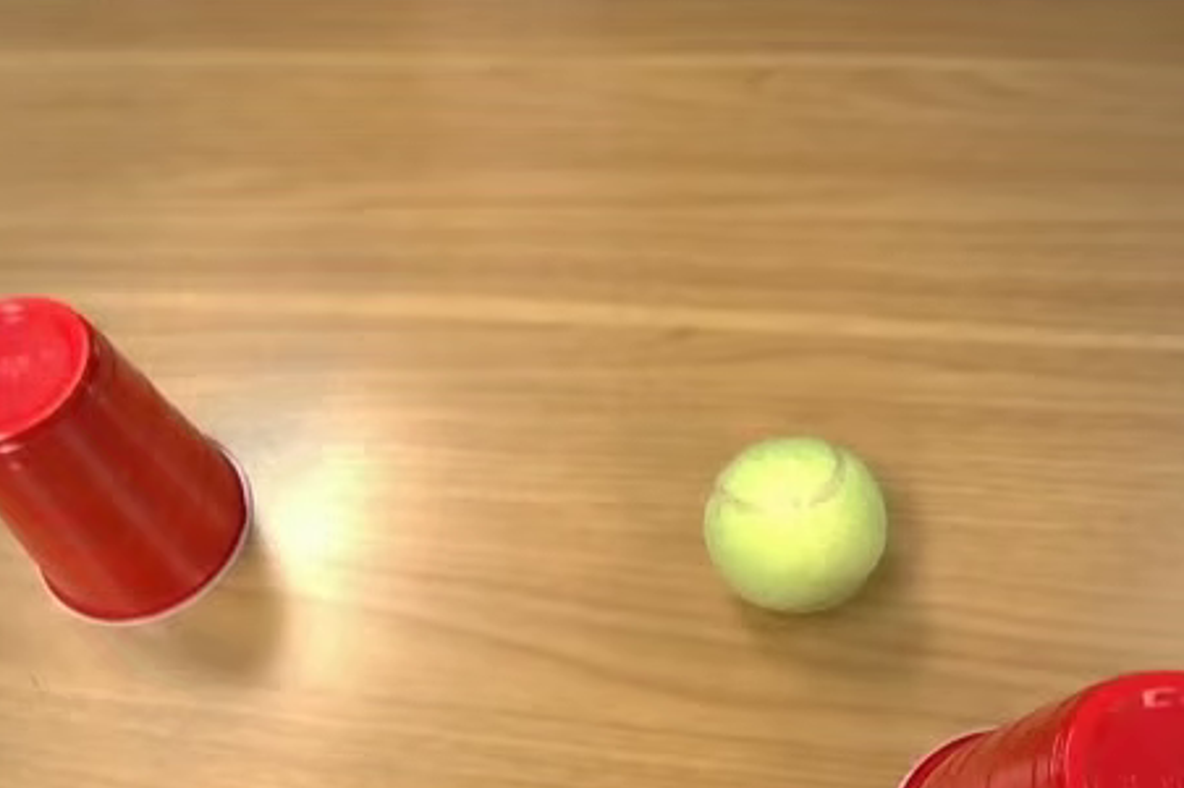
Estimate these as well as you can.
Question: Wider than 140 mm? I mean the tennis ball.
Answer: no

